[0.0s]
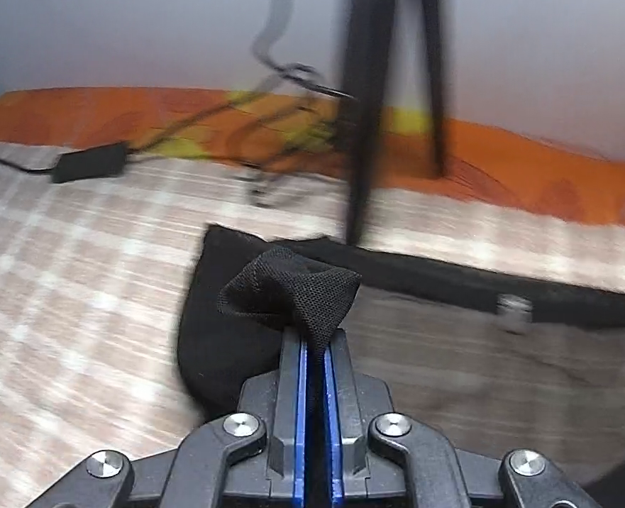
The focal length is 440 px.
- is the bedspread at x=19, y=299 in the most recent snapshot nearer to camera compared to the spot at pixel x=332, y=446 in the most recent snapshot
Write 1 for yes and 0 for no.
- 0
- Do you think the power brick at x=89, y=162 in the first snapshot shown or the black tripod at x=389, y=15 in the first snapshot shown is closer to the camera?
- the black tripod
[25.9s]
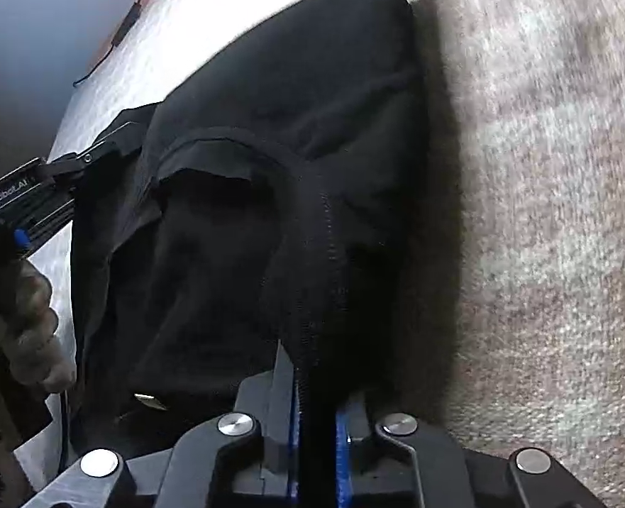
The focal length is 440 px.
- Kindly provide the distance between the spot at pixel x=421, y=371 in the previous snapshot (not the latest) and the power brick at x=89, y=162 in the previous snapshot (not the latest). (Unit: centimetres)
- 27.2 cm
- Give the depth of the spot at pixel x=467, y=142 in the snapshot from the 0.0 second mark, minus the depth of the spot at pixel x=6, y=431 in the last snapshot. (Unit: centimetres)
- 9.2 cm
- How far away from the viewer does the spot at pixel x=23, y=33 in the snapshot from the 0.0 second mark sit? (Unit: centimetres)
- 33.5 cm
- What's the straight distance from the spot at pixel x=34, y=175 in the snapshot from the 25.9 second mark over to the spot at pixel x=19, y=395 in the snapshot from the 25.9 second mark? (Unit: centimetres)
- 12.6 cm
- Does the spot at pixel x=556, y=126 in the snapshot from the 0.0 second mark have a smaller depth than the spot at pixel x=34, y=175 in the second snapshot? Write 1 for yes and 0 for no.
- 0
